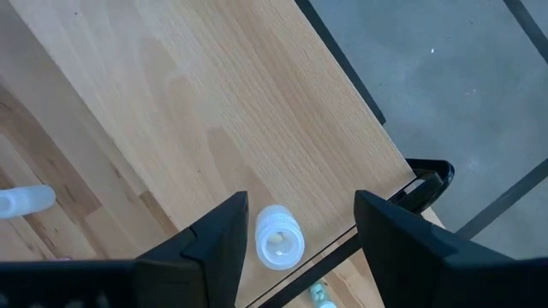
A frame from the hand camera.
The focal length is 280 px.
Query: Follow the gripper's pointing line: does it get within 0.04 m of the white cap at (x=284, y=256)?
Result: No.
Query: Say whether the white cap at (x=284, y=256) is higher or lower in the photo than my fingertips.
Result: Lower.
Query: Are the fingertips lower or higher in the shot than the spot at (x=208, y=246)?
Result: Higher.
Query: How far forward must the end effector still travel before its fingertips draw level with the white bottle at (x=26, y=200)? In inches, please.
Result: 7.1 in.
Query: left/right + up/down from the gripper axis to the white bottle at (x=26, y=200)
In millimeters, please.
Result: 302 mm left, then 105 mm down.
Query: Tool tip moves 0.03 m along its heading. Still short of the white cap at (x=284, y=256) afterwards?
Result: Yes.
